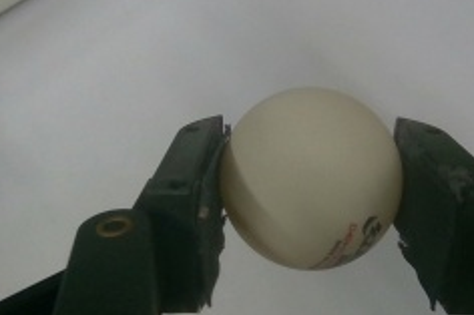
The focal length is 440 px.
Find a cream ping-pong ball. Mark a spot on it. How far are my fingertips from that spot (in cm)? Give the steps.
Where the fingertips would meet: at (298, 163), depth ≈ 11.2 cm
Cream ping-pong ball: at (326, 185), depth ≈ 8.0 cm
Ahead = object depth - fingertip depth = 8.0 - 11.2 = -3.2 cm
Right of the fingertips ≈ 0.3 cm
Down from the fingertips ≈ 0.2 cm
Distance = √(ahead² + right² + down²) = √((-3.2)² + 0.3² + 0.2²) = 3.2 cm
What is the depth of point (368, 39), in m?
0.283
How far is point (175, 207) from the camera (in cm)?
7.4
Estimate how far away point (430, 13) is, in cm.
28.9
